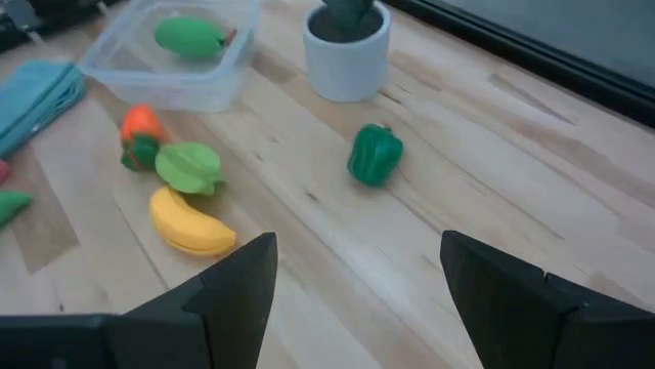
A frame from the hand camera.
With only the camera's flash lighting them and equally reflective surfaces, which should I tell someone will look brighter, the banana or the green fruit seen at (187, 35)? The banana.
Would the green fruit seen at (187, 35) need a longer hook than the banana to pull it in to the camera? Yes.
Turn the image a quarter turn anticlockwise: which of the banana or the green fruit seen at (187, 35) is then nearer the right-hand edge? The banana.
